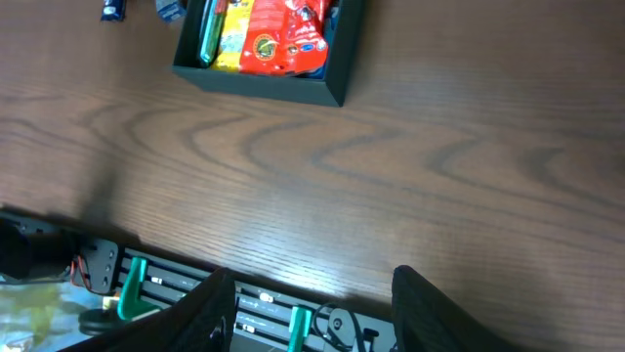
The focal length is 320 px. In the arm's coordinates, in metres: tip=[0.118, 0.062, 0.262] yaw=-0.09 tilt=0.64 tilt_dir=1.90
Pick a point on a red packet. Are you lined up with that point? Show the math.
Red packet: pixel (285, 47)
Going straight down, the gripper lands at: (381, 241)
Error right in the picture ≈ -0.093 m
Error up in the picture ≈ 0.212 m
Picture right, in the arm's axes = (cos(yaw), sin(yaw)) = (cos(-0.09), sin(-0.09)) = (0.996, -0.090)
Picture up, in the arm's axes = (-sin(yaw), cos(yaw)) = (0.090, 0.996)
Move = error right × picture right + error up × picture up = -0.093 × (0.996, -0.090) + 0.212 × (0.090, 0.996) = (-0.074, 0.220) m
Target = tip + move = (0.118, 0.062) + (-0.074, 0.220) = (0.044, 0.282) m
Distance to move = √((-0.074)² + 0.220²) = 0.232 m
Lined up (within 0.02 m)? 0.232 ≥ 0.02, so no
